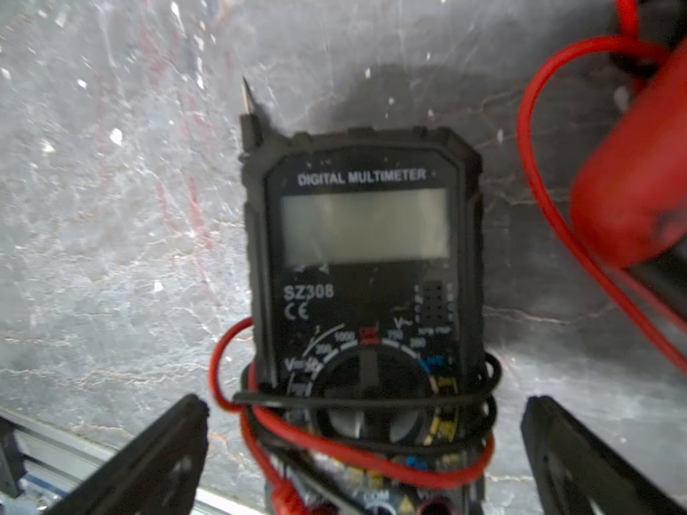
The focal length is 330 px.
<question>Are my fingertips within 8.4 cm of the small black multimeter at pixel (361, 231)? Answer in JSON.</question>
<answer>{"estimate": true}</answer>
